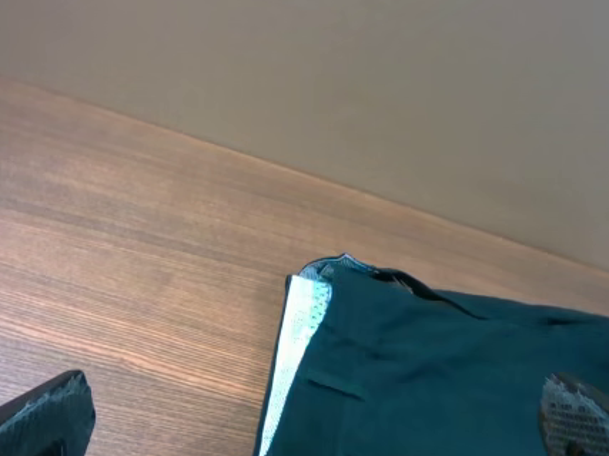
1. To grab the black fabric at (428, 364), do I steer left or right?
right
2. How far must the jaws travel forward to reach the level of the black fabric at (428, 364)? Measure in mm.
198
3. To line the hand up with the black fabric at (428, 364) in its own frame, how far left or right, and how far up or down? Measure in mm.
81 right / 171 down
